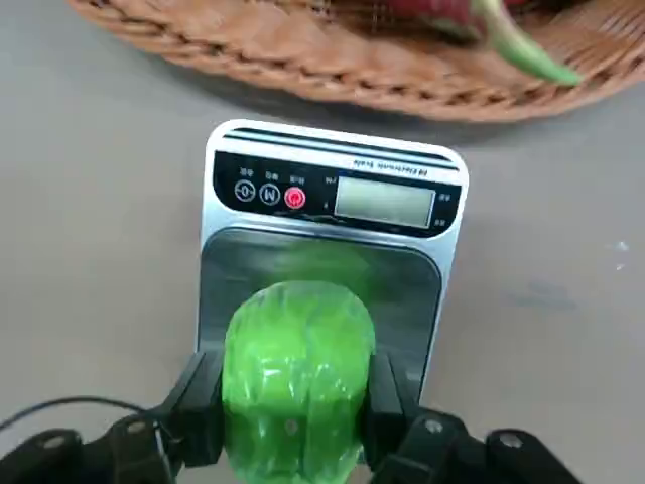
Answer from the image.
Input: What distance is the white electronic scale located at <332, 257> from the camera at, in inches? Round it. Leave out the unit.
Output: 9
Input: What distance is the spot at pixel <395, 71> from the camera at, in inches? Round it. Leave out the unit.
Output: 7
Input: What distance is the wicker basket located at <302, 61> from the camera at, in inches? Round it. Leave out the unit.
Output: 6
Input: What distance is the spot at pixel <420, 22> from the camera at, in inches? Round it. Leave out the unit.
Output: 8
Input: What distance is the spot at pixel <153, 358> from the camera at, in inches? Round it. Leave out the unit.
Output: 11
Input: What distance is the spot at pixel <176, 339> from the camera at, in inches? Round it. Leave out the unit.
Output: 10
